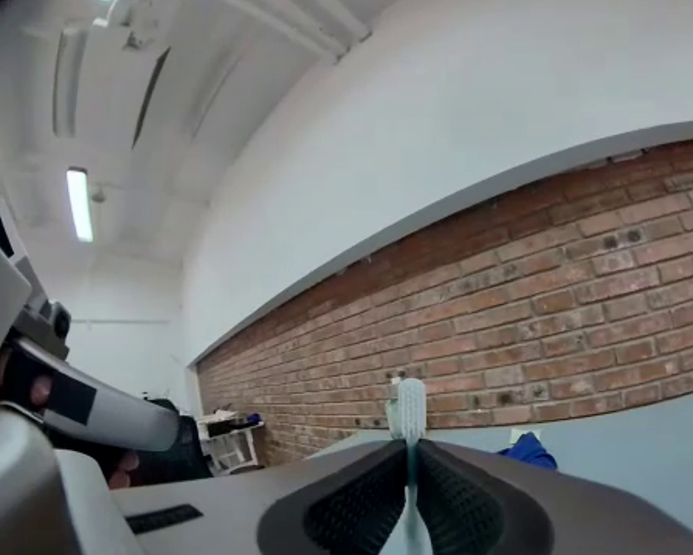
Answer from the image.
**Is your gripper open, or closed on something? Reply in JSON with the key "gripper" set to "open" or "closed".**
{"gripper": "closed"}

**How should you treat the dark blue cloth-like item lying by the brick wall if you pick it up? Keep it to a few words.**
Pinch a fold and lift gently.

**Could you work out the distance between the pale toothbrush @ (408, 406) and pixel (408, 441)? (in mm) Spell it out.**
Sixteen millimetres

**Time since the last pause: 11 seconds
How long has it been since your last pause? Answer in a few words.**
11 seconds

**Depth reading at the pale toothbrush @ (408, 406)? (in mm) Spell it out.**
Ninety-four millimetres

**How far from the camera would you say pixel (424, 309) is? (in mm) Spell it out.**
Seven hundred fifty-two millimetres

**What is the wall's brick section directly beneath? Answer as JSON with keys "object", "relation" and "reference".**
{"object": "brick section", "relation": "under", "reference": "white upper wall"}

